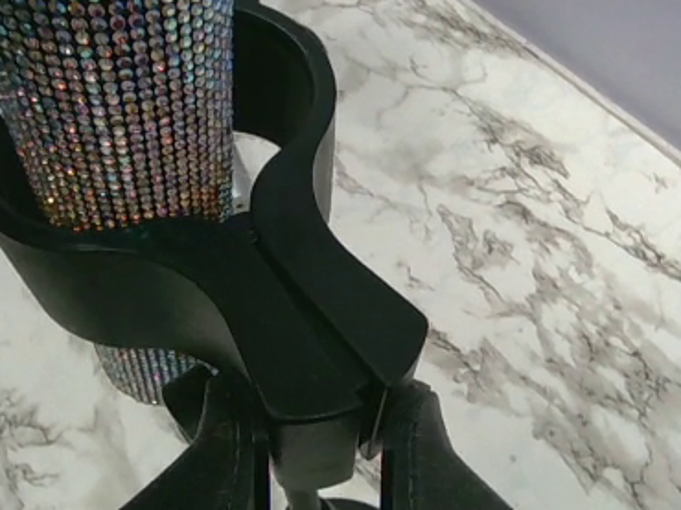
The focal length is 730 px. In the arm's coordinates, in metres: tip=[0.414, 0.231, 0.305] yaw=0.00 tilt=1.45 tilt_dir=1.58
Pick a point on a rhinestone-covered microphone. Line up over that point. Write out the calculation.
Rhinestone-covered microphone: at (105, 63)
Going straight down, the gripper lands at: (341, 403)
Offset right in the image ≈ -0.029 m
Offset up in the image ≈ 0.024 m
Image right, in the arm's axes = (cos(yaw), sin(yaw)) = (cos(0.00), sin(0.00)) = (1.000, 0.000)
Image up, in the arm's axes = (-sin(yaw), cos(yaw)) = (0.000, 1.000)
Move = offset right × image right + offset up × image up = -0.029 × (1.000, 0.000) + 0.024 × (0.000, 1.000) = (-0.029, 0.024) m
Target = tip + move = (0.414, 0.231) + (-0.029, 0.024) = (0.385, 0.255) m
Length of the move = √((-0.029)² + 0.024²) = 0.038 m
Lined up to begin with (within 0.02 m)? 0.038 ≥ 0.02, so no
